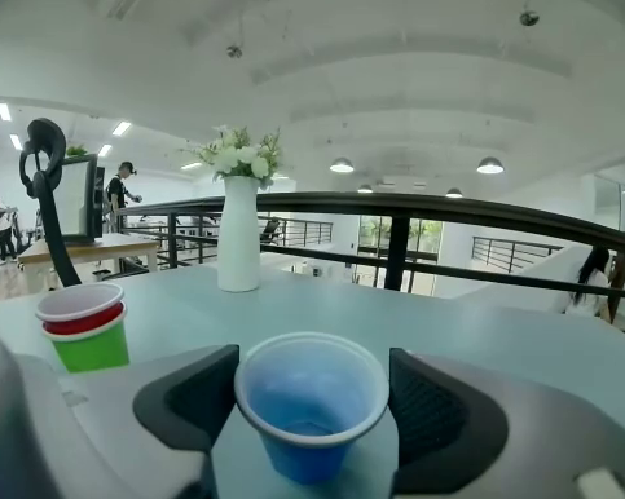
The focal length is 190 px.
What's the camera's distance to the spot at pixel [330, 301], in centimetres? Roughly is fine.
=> Roughly 39 cm.
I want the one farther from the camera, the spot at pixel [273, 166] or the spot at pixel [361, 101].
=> It's the spot at pixel [361, 101].
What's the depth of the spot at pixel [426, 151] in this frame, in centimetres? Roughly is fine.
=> Roughly 431 cm.
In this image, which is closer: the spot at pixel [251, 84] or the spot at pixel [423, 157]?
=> The spot at pixel [251, 84], it seems.
